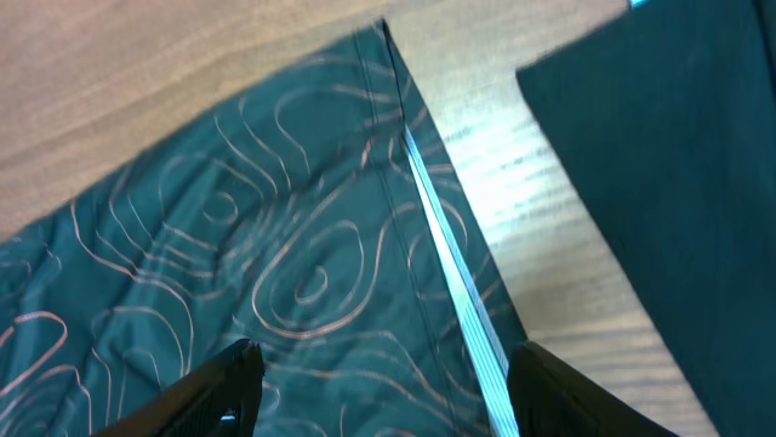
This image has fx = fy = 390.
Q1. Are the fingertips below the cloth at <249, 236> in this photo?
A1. yes

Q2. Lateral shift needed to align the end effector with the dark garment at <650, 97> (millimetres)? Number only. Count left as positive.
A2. -132

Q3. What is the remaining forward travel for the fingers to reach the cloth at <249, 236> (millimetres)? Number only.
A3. 162

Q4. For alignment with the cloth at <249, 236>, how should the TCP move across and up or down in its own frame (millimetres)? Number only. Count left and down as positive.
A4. [92, 50]

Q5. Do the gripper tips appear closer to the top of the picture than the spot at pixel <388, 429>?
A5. yes

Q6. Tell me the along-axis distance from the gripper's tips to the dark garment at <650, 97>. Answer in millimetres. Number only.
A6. 131

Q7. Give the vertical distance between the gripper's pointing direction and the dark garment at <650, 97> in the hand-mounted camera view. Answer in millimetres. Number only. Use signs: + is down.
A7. -44

